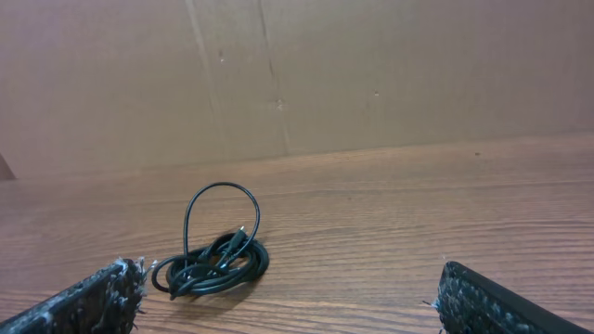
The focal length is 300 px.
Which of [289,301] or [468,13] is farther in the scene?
[468,13]

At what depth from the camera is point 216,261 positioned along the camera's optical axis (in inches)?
14.55

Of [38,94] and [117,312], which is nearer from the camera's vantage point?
[117,312]

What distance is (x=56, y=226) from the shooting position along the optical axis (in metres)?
0.555

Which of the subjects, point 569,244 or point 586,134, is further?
point 586,134

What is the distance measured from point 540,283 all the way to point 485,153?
0.289 m

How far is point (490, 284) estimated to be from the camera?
0.250ft

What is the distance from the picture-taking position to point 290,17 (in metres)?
0.541

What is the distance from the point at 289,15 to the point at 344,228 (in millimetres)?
389

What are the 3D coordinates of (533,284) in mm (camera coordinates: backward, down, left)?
(-281, 112, -225)

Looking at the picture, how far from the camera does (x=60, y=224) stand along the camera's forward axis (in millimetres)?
560

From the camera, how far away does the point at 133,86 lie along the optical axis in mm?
659

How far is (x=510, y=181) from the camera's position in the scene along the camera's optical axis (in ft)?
1.413

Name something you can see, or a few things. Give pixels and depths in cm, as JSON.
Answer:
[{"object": "brown cardboard wall", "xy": [371, 75], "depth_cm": 55.7}]

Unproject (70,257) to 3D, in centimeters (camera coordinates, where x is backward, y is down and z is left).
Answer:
(-45.6, 14.1, 34.3)

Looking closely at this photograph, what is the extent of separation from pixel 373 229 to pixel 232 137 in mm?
391

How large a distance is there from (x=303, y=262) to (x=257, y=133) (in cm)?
35.5

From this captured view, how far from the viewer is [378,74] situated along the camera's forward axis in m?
0.554
